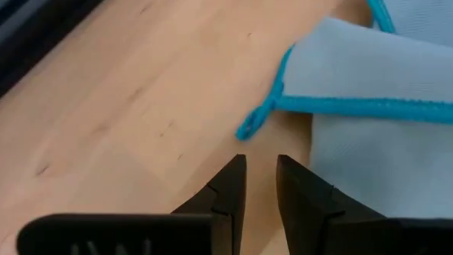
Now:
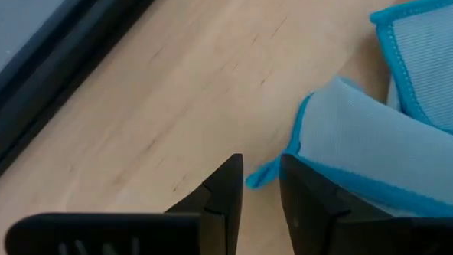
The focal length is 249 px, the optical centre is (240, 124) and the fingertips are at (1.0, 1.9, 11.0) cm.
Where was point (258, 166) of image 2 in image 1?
[246, 112]
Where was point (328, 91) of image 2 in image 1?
[317, 31]
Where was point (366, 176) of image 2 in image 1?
[362, 97]
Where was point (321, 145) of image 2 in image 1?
[309, 80]
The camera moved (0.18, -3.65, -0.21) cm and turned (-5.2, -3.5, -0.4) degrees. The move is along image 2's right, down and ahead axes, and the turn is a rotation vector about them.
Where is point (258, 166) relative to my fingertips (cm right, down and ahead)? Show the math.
In image 1: (246, 112)
Lens distortion: small
Without the rotation = (246, 112) rotated by (5.2, 3.5, 0.4) degrees = (262, 89)
Disparity in y = 89 - 166 = -77 px
Pixels from centre = 89 - 124 = -35 px
Depth = (focal length × move down - pixels from centre × move ahead) / disparity = (249 × (-3.65) - (-35) × (-0.21)) / (-77) = (-908.85 - 7.35) / (-77) = -916.2 / (-77) = 11.9 cm
Right of the camera = (x - centre x) × depth / focal length = (258 - 240) × 11.9 / 249 = 0.9 cm
Down from the camera = (y - centre y) × depth / focal length = (166 - 124) × 11.9 / 249 = 2.0 cm
Offset = (right, down, depth) - fingertips = (0.9, 2.0, 11.9) - (1.0, 1.9, 11.0) = (-0.1, 0.1, 0.9) cm
Between the fingers? maybe
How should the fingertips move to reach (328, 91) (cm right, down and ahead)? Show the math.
In image 1: (317, 31)
Lens distortion: small
Without the rotation = (317, 31) rotated by (5.2, 3.5, 0.4) degrees = (338, 3)
Disparity in y = 3 - 91 = -88 px
Pixels from centre = 3 - 124 = -121 px
Depth = (focal length × move down - pixels from centre × move ahead) / disparity = (249 × (-3.65) - (-121) × (-0.21)) / (-88) = (-908.85 - 25.41) / (-88) = -934.26 / (-88) = 10.6 cm
Right of the camera = (x - centre x) × depth / focal length = (328 - 240) × 10.6 / 249 = 3.7 cm
Down from the camera = (y - centre y) × depth / focal length = (91 - 124) × 10.6 / 249 = -1.4 cm
Offset = (right, down, depth) - fingertips = (3.7, -1.4, 10.6) - (1.0, 1.9, 11.0) = (2.7, -3.3, -0.4) cm
Between the fingers? no
